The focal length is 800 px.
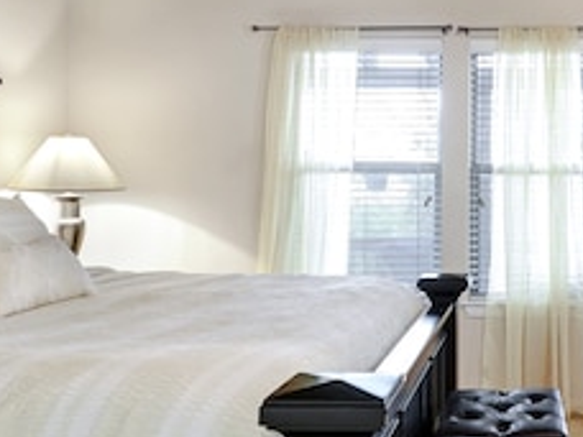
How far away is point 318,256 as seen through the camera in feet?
14.5

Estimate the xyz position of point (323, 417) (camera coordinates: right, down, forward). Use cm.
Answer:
(6, 32, 133)

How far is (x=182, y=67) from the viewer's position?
471 centimetres

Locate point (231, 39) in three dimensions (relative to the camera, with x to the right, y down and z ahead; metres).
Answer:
(-0.31, -1.00, 4.63)

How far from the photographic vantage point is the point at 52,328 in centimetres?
210

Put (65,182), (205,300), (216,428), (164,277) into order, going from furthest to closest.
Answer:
(65,182) → (164,277) → (205,300) → (216,428)

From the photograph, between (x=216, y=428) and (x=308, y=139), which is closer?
(x=216, y=428)

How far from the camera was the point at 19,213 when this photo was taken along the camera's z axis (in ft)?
10.2

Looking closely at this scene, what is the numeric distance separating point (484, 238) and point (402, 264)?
48 centimetres

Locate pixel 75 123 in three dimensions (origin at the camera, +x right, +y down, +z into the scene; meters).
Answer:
(-1.16, -0.54, 4.89)

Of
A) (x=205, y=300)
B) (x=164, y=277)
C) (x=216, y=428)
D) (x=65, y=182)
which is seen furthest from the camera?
(x=65, y=182)

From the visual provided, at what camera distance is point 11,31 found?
14.4ft

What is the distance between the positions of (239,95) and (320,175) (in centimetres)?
66

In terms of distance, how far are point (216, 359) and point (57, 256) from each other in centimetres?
123

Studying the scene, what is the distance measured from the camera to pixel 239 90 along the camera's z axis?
4625mm

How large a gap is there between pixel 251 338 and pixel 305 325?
0.20 metres

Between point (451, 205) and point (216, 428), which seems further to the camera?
point (451, 205)

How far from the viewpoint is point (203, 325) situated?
6.93 ft

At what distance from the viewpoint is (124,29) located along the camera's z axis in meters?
4.78

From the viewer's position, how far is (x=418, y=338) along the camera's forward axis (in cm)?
227

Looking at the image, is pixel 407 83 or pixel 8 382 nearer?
pixel 8 382

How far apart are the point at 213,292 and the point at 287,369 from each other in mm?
1200

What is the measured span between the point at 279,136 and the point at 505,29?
4.41 ft
